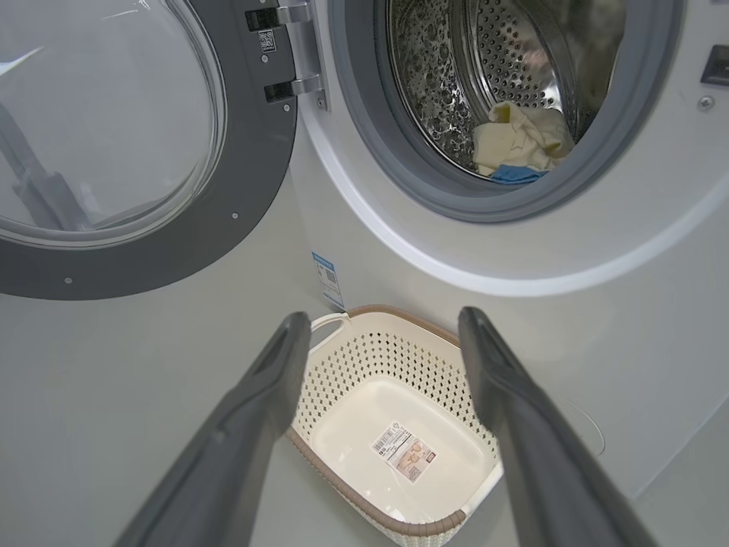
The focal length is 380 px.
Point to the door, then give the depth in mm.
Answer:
(246,191), 475 mm

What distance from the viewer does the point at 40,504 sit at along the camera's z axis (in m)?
0.53

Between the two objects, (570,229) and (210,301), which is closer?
(570,229)

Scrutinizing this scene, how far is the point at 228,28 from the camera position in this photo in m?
0.38

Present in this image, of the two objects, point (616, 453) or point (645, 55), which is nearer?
point (645, 55)

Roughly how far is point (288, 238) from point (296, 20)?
2.073 feet

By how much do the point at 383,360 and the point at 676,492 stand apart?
1.360 feet

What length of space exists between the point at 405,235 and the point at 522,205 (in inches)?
7.09

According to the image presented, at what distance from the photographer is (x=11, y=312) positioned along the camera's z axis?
0.93 metres

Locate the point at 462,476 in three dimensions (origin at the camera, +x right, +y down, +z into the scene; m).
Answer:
(0.125, 0.262, 0.475)

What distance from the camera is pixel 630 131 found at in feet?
0.81

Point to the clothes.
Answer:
(519, 140)

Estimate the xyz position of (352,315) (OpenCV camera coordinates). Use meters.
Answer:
(-0.017, 0.061, 0.546)

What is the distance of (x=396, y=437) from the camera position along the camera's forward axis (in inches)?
20.91

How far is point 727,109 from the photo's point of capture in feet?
0.66

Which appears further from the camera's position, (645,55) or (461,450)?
(461,450)

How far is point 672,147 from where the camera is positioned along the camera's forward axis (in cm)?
23.3

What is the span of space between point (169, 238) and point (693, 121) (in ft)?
1.65

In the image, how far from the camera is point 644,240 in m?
0.27
